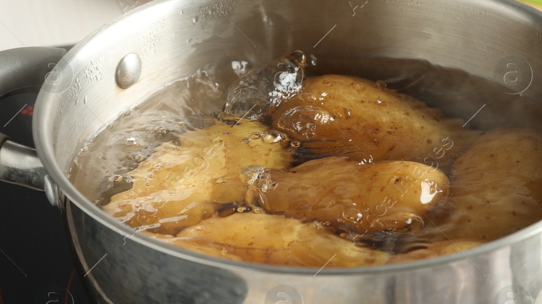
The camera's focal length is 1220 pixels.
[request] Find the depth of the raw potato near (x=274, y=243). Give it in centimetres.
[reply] 48.5 centimetres from the camera.
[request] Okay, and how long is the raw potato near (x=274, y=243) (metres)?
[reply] Around 0.091 metres, longest side.
